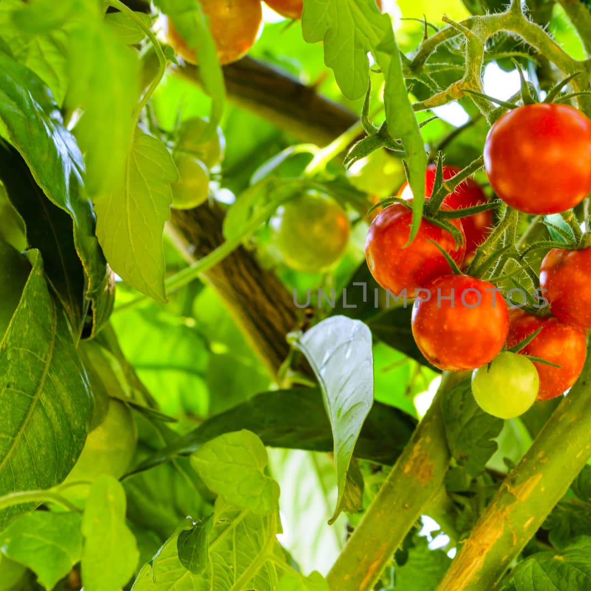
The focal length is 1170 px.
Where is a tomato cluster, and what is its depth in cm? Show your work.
Location: (473, 305)
Opposite edges: (483, 409), (536, 106)
Apparent size = √((536 − 483)² + (409 − 106)²) = 308 px
True size ≈ 8.2 cm
Depth = focal length × true size ÷ apparent size = 1170 × 8.2 ÷ 308 = 31.1 cm
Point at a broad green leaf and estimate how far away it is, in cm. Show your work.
Location: (299, 428)
Opposite edges: (145, 460), (414, 425)
Apparent size = √((414 − 145)² + (460 − 425)²) = 271 px
True size ≈ 9.3 cm
Depth = focal length × true size ÷ apparent size = 1170 × 9.3 ÷ 271 = 40.2 cm
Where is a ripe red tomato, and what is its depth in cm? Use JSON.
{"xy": [543, 158], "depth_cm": 28.6}
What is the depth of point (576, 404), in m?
0.35
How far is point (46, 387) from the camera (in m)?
0.33
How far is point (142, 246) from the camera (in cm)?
32.0
